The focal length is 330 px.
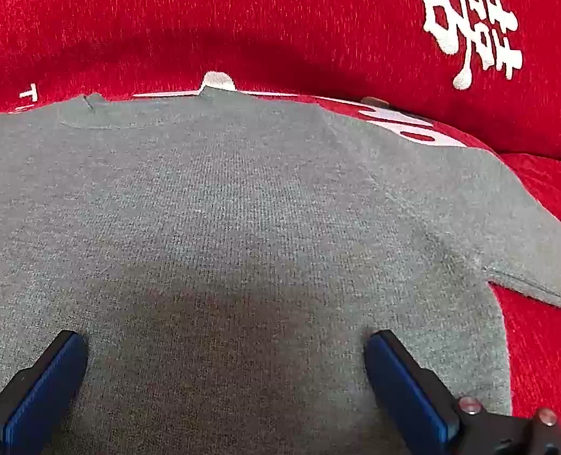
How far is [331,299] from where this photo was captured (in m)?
0.127

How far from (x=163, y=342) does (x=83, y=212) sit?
3.45 inches

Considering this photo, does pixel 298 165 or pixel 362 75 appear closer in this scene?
pixel 298 165

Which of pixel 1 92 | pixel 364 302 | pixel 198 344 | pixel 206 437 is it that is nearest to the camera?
pixel 206 437

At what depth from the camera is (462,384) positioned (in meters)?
0.103

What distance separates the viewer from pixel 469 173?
0.219 m

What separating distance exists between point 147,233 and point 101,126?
5.79 inches

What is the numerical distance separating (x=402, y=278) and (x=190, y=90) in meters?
0.320

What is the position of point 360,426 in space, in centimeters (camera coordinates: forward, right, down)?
(9.2, 2.8, 6.3)

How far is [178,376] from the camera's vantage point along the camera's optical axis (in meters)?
0.096

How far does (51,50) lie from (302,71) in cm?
29.1

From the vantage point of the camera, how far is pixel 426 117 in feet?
1.261

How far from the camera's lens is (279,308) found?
121 mm

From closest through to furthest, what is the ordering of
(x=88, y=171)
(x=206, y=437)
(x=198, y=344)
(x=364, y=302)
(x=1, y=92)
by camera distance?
(x=206, y=437)
(x=198, y=344)
(x=364, y=302)
(x=88, y=171)
(x=1, y=92)

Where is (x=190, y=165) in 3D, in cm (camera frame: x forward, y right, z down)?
(18.8, -5.2, -3.7)

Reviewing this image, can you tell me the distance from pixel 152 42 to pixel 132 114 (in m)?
0.111

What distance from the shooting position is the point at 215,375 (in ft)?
0.324

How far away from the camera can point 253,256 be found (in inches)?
5.46

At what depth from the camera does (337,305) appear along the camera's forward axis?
125mm

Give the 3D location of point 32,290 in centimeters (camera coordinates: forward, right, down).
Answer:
(10.8, -10.2, 2.6)

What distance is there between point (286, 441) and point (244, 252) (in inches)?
3.08

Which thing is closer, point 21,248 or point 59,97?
point 21,248

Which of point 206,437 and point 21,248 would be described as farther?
point 21,248
